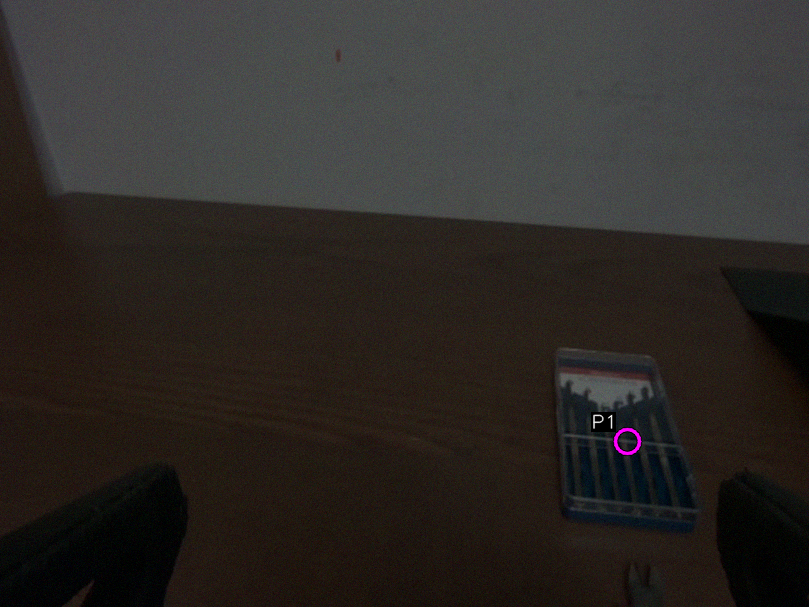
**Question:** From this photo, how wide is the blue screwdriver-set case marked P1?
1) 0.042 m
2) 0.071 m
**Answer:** 2

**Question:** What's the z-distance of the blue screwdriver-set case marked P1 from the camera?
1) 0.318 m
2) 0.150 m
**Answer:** 1

